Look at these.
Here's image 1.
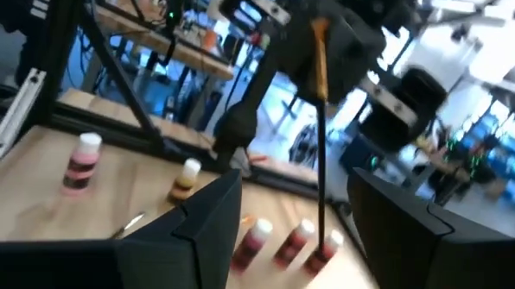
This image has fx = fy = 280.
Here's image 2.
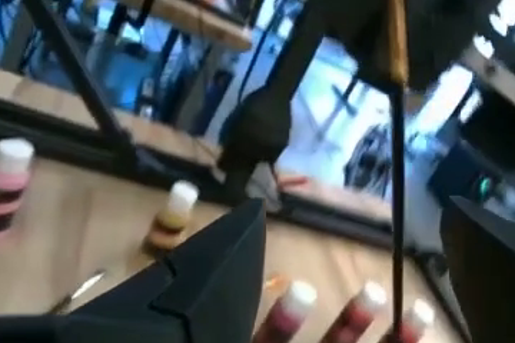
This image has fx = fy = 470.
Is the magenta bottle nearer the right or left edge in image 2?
Left.
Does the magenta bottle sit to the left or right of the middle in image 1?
Left.
